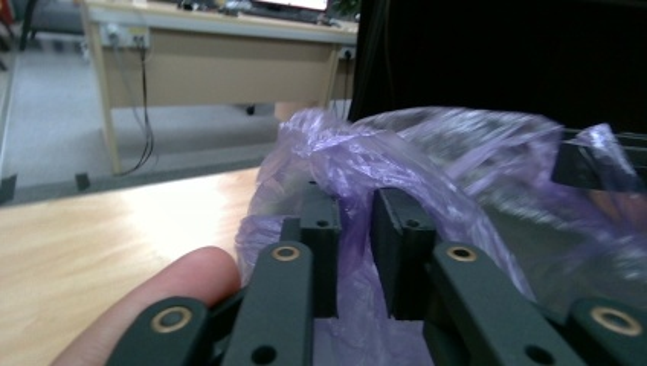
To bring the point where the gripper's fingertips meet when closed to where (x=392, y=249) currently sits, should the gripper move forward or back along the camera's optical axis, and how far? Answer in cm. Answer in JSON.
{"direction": "back", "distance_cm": 3.1}

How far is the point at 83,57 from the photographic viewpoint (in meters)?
2.91

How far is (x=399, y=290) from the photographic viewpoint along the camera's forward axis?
8.2 centimetres

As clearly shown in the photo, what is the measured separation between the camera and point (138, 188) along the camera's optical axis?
0.47 m

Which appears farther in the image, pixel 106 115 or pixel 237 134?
pixel 237 134

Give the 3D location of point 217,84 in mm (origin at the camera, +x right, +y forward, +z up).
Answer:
(-528, 1642, 490)

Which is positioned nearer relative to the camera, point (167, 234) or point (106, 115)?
point (167, 234)

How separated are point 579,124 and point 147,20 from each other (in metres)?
1.61

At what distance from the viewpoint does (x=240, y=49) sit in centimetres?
161.6

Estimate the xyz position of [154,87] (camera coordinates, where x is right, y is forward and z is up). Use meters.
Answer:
(-0.754, 1.471, 0.427)

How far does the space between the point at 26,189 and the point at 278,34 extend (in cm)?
132.4

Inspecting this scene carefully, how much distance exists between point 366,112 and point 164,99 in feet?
3.15

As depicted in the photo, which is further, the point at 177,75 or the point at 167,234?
the point at 177,75

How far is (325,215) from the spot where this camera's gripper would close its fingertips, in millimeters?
29

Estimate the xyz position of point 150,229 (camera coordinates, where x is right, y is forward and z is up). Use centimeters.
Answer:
(-21.5, 40.9, -5.7)

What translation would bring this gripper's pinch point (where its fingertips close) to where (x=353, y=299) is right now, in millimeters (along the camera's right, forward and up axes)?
(1, 5, -34)

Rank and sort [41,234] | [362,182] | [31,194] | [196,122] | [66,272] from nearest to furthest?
[362,182]
[66,272]
[41,234]
[31,194]
[196,122]

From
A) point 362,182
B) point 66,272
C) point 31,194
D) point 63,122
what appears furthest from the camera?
point 63,122

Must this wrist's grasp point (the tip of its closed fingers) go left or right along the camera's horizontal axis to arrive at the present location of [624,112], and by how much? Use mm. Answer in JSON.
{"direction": "right", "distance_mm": 844}

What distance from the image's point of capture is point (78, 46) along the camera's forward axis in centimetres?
308.9

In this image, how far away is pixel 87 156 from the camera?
1.67 metres

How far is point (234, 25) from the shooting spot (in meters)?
1.53

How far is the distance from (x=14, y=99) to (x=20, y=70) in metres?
0.59

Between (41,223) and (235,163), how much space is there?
153.1cm

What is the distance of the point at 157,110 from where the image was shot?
2294 mm

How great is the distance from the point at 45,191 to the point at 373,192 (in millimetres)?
1761

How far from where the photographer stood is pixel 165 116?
88.23 inches
